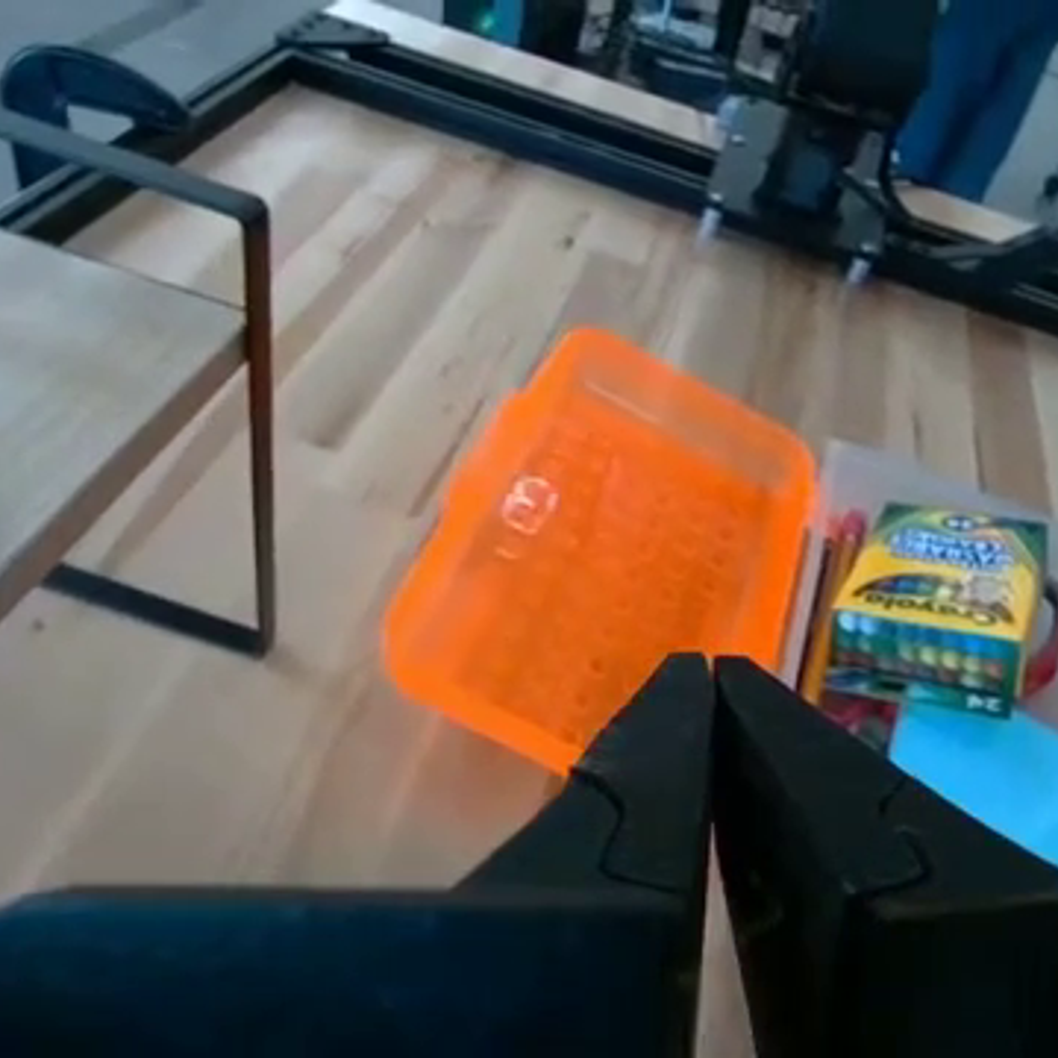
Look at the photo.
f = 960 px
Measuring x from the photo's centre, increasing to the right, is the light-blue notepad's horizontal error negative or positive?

positive

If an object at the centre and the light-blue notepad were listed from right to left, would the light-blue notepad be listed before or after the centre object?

before

